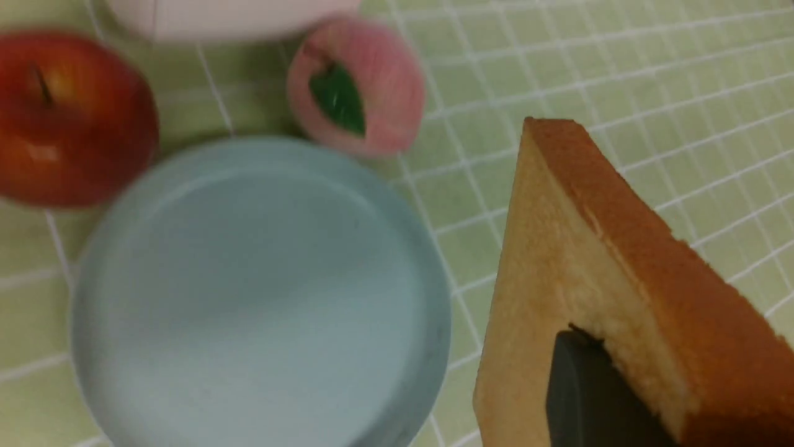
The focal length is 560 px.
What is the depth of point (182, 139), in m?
0.303
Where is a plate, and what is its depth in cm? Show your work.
Position in the image: (260, 325)
Edge pixels: (75, 292), (449, 292)
Size in pixels = 449 - 75 = 374 px
Physical size ~ 19.4 cm
Distance = focal length * physical size / size in pixels = 560 * 19.4 / 374 = 29.0 cm
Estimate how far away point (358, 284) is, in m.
0.315
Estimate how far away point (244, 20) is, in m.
0.279
